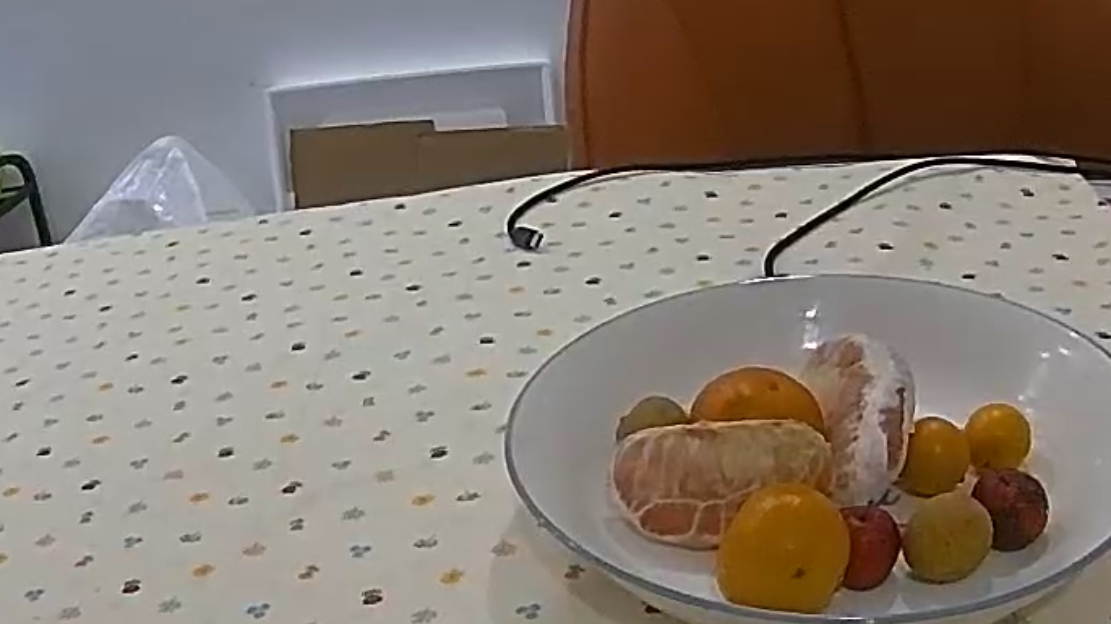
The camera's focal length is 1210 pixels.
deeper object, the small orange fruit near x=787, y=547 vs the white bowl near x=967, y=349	white bowl
